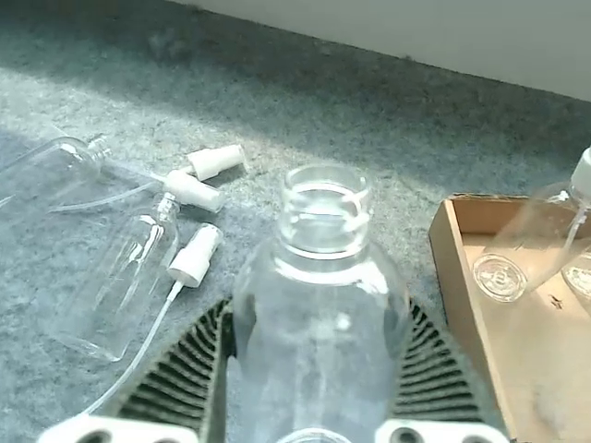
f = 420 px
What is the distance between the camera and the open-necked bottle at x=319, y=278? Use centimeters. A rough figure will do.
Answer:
11 centimeters
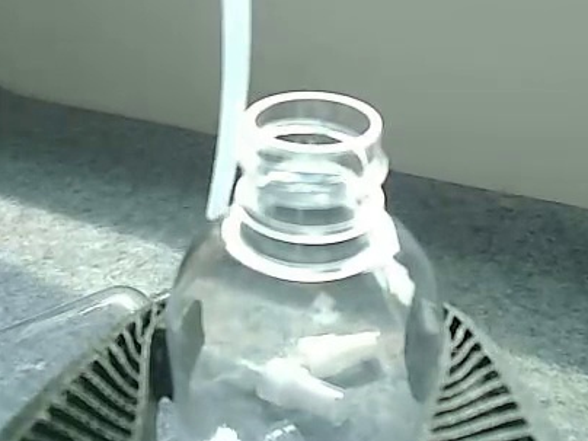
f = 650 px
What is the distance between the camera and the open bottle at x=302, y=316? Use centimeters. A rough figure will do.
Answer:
11 centimeters
